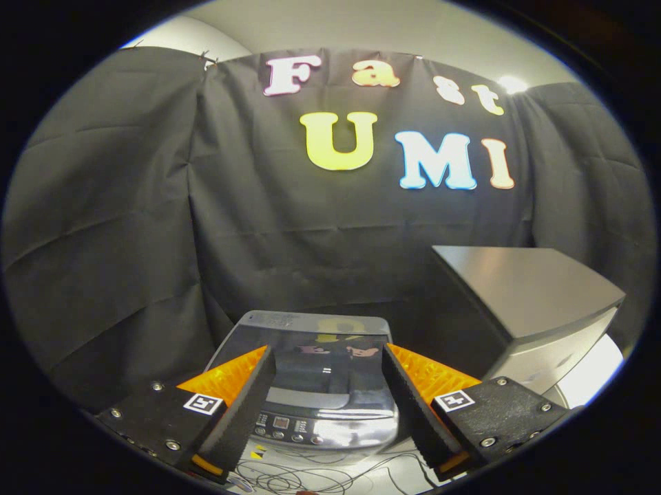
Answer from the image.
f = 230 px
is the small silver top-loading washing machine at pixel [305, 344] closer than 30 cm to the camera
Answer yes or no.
no

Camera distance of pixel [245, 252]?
87.9 cm

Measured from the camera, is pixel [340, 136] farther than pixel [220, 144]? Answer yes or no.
yes

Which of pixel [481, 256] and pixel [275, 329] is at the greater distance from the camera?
pixel [275, 329]

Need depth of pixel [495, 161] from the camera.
83.5 cm

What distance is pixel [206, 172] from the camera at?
74.3 cm

